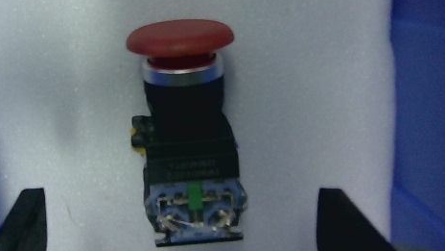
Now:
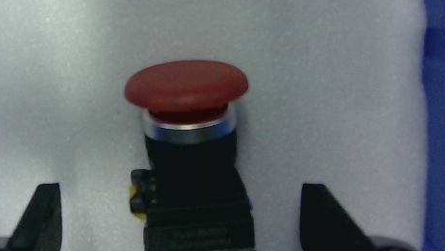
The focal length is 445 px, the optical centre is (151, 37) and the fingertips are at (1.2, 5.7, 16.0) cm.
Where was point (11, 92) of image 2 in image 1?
[25, 48]
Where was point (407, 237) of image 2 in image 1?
[377, 181]
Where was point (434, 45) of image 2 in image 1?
[401, 7]
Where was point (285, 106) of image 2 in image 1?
[268, 61]
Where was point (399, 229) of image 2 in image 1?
[370, 173]
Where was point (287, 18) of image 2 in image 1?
out of view
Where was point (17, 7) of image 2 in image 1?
out of view
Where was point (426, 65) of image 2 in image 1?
[393, 26]
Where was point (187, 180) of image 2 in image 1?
[180, 120]
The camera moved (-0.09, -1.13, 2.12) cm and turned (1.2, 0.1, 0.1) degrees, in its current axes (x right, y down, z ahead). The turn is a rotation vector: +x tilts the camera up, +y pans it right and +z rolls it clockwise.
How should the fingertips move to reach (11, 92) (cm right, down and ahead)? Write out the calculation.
In image 1: (25, 48)
Lens distortion: small
Corrected for the turn = (25, 48) rotated by (-1.2, -0.1, -0.1) degrees = (24, 58)
Parallax in y = 58 - 92 = -34 px
Pixels from centre = 58 - 37 = 21 px
Depth = (focal length × move down - pixels from centre × move ahead) / parallax = (445 × (-1.13) - 21 × 2.12) / (-34) = (-502.85 - 44.52) / (-34) = -547.37 / (-34) = 16.1 cm
Right of the camera = (x - centre x) × depth / focal length = (11 - 151) × 16.1 / 445 = -5.1 cm
Down from the camera = (y - centre y) × depth / focal length = (92 - 37) × 16.1 / 445 = 2.0 cm
From the fingertips = (right, down, depth) - fingertips = (-5.1, 2.0, 16.1) - (1.2, 5.7, 16.0) = (-6.3, -3.7, 0.1) cm
If I closed now, would that point be between the fingertips? no
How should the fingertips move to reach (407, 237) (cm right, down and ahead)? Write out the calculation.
In image 1: (377, 181)
Lens distortion: small
Corrected for the turn = (377, 181) rotated by (-1.2, -0.1, -0.1) degrees = (378, 191)
Parallax in y = 191 - 237 = -46 px
Pixels from centre = 191 - 37 = 154 px
Depth = (focal length × move down - pixels from centre × move ahead) / parallax = (445 × (-1.13) - 154 × 2.12) / (-46) = (-502.85 - 326.48) / (-46) = -829.33 / (-46) = 18.0 cm
Right of the camera = (x - centre x) × depth / focal length = (407 - 151) × 18.0 / 445 = 10.4 cm
Down from the camera = (y - centre y) × depth / focal length = (237 - 37) × 18.0 / 445 = 8.1 cm
From the fingertips = (right, down, depth) - fingertips = (10.4, 8.1, 18.0) - (1.2, 5.7, 16.0) = (9.2, 2.4, 2.0) cm
If I closed now, would that point be between the fingertips? no
